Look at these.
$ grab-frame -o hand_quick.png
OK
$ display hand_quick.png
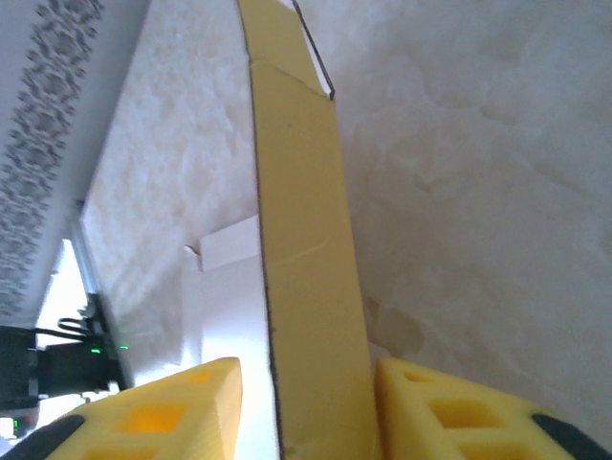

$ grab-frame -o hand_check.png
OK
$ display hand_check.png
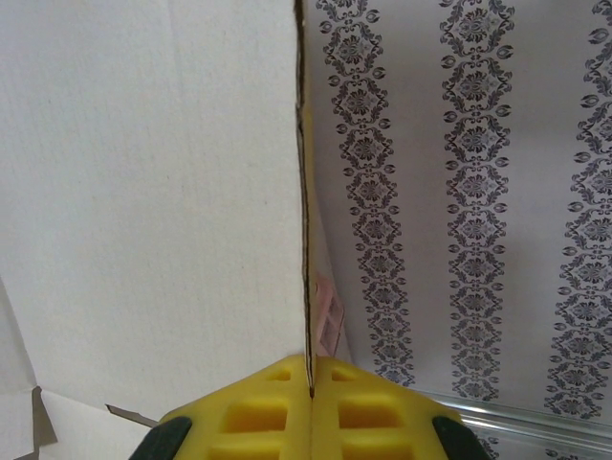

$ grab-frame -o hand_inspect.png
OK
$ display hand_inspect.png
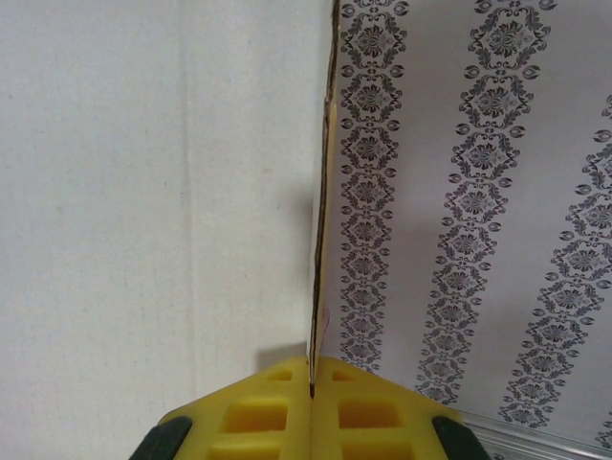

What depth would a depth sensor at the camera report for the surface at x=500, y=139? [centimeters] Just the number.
41.2

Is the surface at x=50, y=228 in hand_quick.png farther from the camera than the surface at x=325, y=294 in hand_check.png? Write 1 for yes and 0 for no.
1

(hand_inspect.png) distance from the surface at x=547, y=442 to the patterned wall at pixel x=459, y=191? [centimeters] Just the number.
44.9

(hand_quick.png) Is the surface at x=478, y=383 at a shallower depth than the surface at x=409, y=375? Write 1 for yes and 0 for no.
0

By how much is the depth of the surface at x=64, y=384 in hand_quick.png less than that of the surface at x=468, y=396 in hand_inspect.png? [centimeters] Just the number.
19.6

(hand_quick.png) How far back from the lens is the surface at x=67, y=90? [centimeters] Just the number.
54.3

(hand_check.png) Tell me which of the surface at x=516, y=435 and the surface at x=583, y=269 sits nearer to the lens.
surface at x=583, y=269

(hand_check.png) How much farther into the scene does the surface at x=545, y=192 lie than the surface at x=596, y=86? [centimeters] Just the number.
6.4

